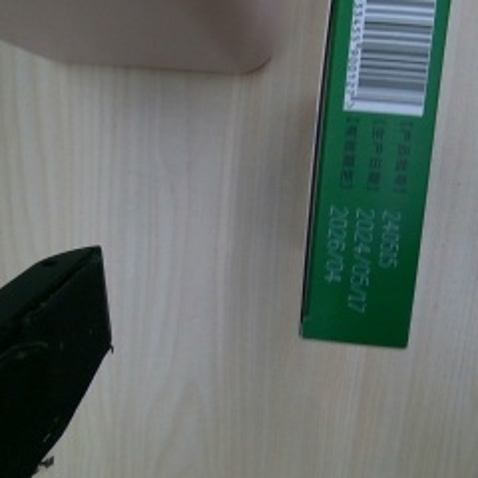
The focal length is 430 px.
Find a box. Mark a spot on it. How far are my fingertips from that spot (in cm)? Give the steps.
Where the fingertips would meet: pixel (315, 267), depth ≈ 11.4 cm
Box: pixel (375, 200), depth ≈ 11.0 cm
Ahead = object depth − fingertip depth = 11.0 − 11.4 = -0.4 cm
Right of the fingertips ≈ 1.5 cm
Down from the fingertips ≈ -1.7 cm
Distance = √(ahead² + right² + down²) = √((-0.4)² + 1.5² + (-1.7)²) = 2.3 cm
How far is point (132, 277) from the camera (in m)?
0.27
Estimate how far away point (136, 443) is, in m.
0.28
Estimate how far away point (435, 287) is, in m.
0.25
